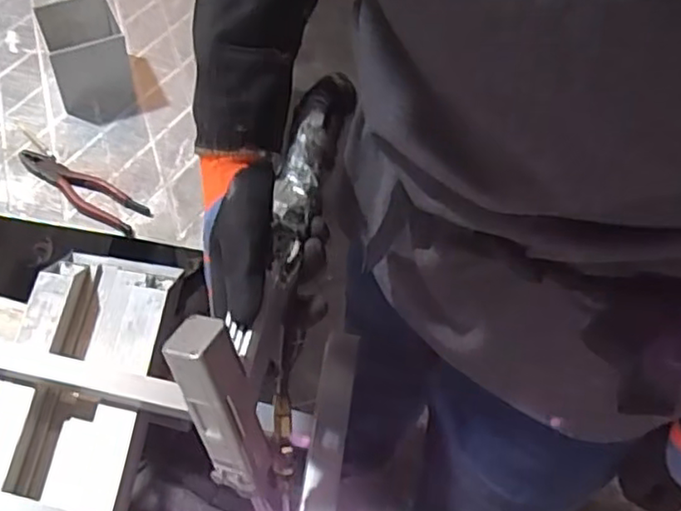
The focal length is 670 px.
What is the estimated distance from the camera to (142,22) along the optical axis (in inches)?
38.46

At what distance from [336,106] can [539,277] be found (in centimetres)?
23.2

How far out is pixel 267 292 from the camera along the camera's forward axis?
48.7 cm

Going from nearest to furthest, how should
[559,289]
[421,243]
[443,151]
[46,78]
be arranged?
[443,151] < [559,289] < [421,243] < [46,78]

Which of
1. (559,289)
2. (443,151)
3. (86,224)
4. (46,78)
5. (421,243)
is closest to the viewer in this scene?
(443,151)

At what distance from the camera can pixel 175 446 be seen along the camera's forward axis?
123.8 cm

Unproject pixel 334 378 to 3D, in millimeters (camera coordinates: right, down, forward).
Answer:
(-8, 120, 664)

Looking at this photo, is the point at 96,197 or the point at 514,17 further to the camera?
the point at 96,197

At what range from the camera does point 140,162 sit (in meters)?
0.841

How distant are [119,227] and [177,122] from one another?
0.179m

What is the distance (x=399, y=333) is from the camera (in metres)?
1.230

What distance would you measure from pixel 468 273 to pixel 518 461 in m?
0.227

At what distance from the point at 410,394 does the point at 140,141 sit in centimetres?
64.6

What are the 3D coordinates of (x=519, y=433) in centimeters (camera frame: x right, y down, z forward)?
(14.6, 14.9, 59.2)

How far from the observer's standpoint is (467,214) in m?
0.409

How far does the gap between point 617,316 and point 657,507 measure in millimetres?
270

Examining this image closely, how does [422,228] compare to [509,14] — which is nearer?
[509,14]

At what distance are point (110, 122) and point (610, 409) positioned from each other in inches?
27.01

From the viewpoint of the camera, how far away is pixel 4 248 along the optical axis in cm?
135.6

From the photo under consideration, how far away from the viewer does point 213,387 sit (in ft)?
1.416

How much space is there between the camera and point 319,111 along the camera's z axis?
55.5 centimetres

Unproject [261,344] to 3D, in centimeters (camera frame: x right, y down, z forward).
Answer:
(-5.8, 6.5, 48.1)

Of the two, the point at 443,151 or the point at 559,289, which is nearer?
the point at 443,151
